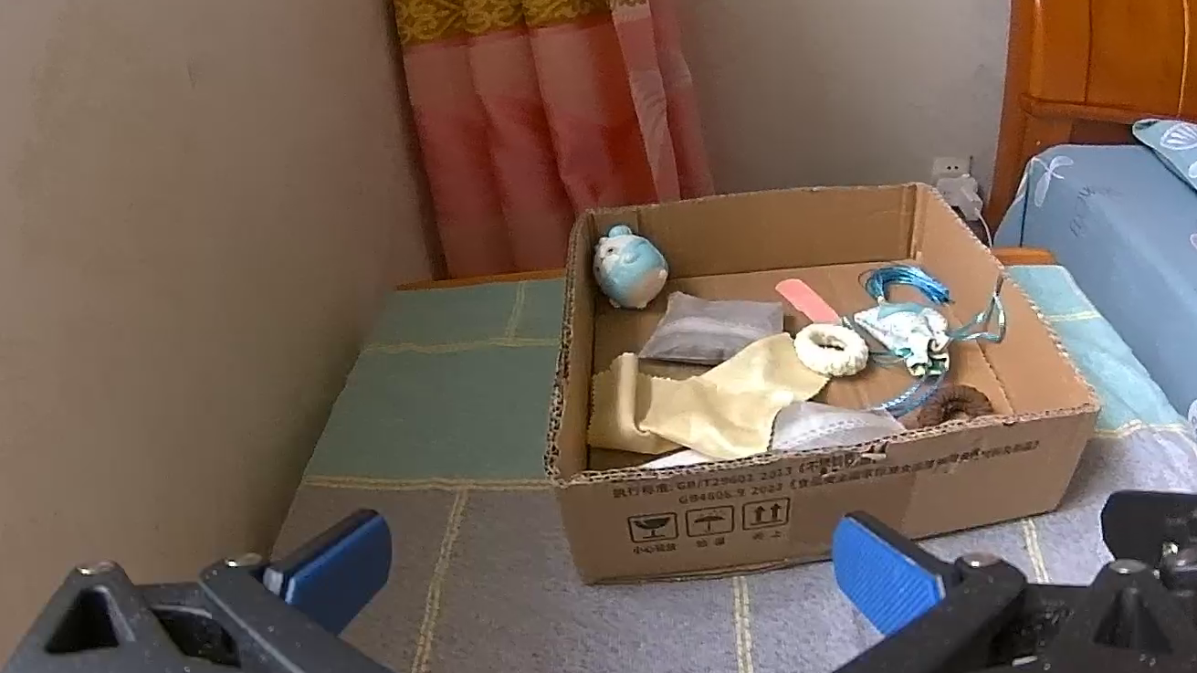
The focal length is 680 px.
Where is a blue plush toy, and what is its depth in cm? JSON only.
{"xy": [628, 268], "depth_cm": 43.8}
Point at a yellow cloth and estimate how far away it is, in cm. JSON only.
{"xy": [713, 405], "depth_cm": 35.6}
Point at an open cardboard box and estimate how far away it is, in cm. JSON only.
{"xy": [813, 520], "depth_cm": 28.5}
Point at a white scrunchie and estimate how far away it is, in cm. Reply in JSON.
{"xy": [834, 348], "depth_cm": 39.3}
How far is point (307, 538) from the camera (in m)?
0.351
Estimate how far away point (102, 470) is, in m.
0.241
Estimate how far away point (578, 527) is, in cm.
28.2
